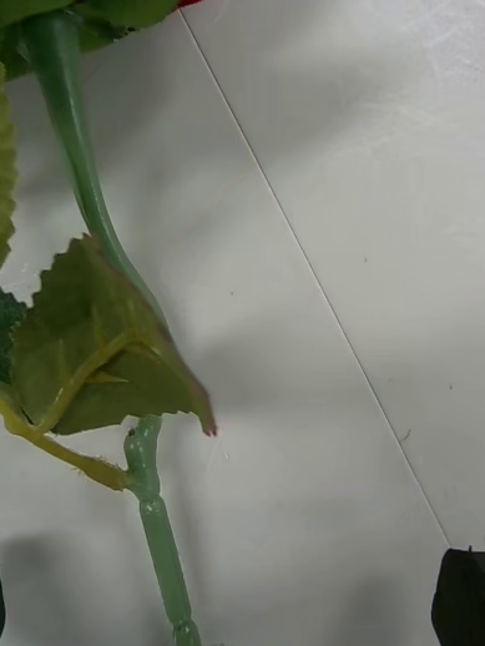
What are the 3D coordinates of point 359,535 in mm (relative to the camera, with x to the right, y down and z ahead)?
(29, 52, 120)

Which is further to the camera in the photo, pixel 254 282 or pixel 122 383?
pixel 254 282

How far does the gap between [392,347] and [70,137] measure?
8.5 cm

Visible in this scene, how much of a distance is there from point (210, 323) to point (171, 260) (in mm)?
17

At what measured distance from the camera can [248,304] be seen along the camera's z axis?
0.381ft

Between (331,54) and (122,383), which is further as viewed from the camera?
(331,54)

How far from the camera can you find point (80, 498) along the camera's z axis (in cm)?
11.1

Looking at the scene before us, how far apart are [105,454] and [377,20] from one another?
12.3 cm

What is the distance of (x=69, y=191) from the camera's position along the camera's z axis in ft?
0.362

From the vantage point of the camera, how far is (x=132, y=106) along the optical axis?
4.41 inches

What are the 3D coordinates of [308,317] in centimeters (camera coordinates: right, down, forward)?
(1.6, -0.1, 11.8)

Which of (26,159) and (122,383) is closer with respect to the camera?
(122,383)

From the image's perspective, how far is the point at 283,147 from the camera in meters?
0.117

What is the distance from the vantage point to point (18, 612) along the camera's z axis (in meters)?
0.110

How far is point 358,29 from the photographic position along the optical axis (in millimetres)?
119

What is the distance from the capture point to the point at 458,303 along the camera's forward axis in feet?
0.402

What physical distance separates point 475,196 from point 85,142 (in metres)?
0.093

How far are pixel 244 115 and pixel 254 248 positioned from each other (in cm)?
3.2

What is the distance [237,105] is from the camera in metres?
0.115

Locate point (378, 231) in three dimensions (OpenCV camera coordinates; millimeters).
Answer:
(33, -22, 120)

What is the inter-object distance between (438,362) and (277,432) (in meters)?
0.043
